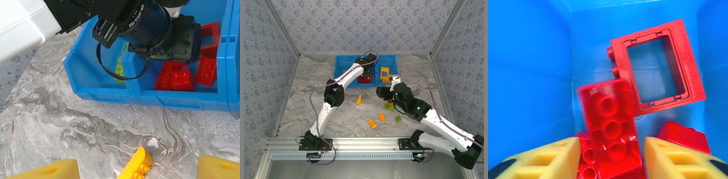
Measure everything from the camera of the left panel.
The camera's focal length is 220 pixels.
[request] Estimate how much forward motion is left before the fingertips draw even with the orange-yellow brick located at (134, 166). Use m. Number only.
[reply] 0.184
